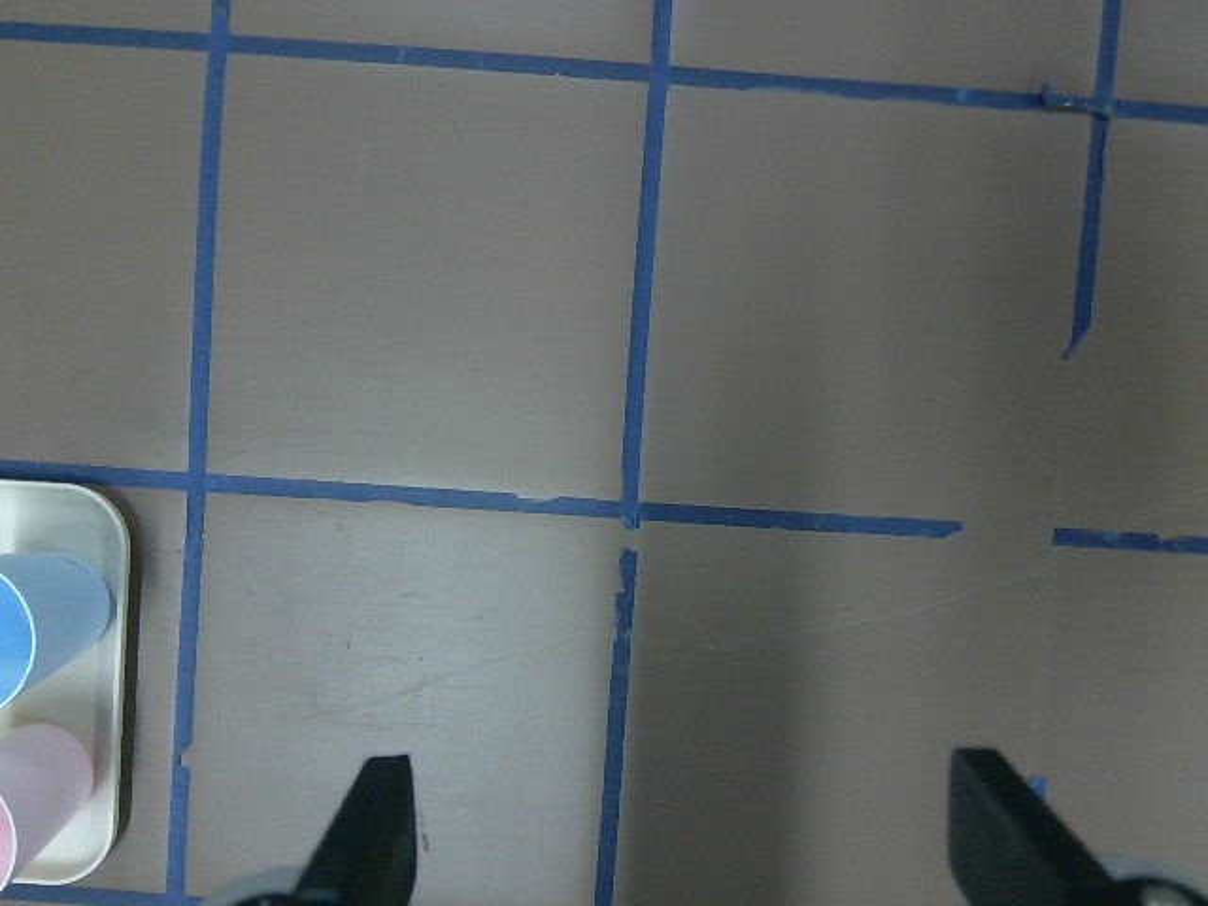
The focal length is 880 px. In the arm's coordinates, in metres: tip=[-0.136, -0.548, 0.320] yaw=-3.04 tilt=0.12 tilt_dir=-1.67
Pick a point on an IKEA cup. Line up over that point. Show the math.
IKEA cup: at (57, 604)
Where the gripper would land: (623, 562)
Offset right in the picture ~ -0.276 m
Offset up in the picture ~ -0.007 m
Picture right, in the arm's axes = (cos(yaw), sin(yaw)) = (cos(-3.04), sin(-3.04)) = (-0.995, -0.101)
Picture up, in the arm's axes = (-sin(yaw), cos(yaw)) = (0.101, -0.995)
Move = offset right * picture right + offset up * picture up = -0.276 * (-0.995, -0.101) + (-0.007) * (0.101, -0.995) = (0.274, 0.035) m
New position = tip + move = (-0.136, -0.548) + (0.274, 0.035) = (0.138, -0.513) m
Distance to move = sqrt(0.274**2 + 0.035**2) = 0.276 m
Already lined up (within 0.02 m)? 0.276 >= 0.02, so no
